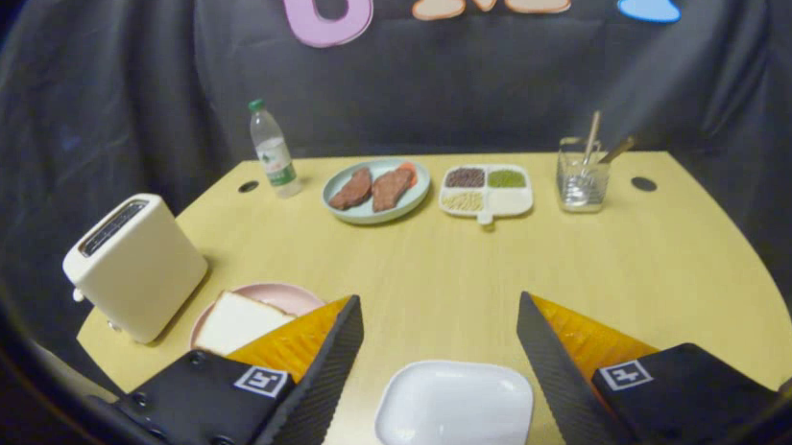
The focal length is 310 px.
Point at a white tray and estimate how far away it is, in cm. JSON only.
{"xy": [506, 201], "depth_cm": 52.7}
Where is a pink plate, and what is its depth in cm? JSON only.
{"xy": [279, 295], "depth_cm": 35.4}
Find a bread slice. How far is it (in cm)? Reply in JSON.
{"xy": [241, 319], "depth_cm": 28.9}
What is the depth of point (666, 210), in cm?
45.4
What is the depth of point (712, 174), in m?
0.556
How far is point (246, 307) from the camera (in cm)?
30.9
